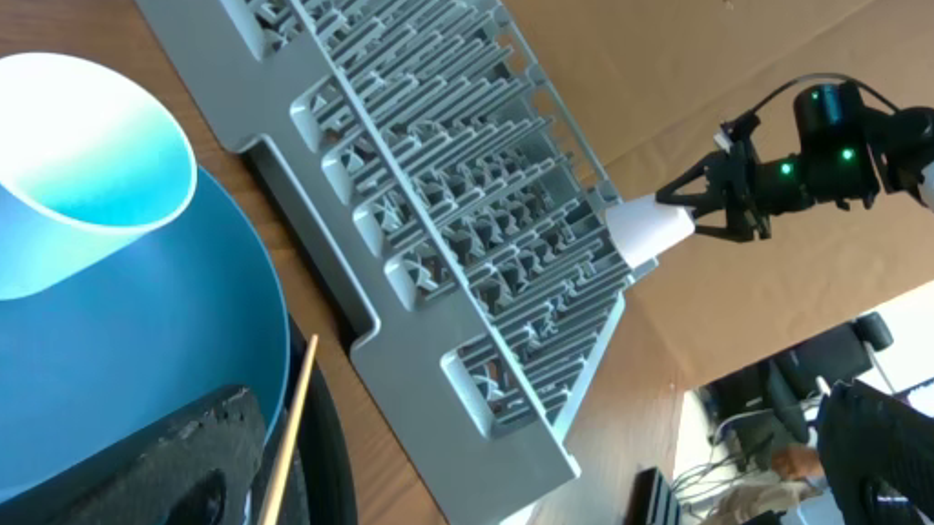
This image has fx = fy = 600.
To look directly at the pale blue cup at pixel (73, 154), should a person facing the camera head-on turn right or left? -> Right
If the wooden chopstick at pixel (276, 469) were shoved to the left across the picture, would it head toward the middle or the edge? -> The edge
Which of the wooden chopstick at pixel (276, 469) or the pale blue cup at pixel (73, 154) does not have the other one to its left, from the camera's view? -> The pale blue cup
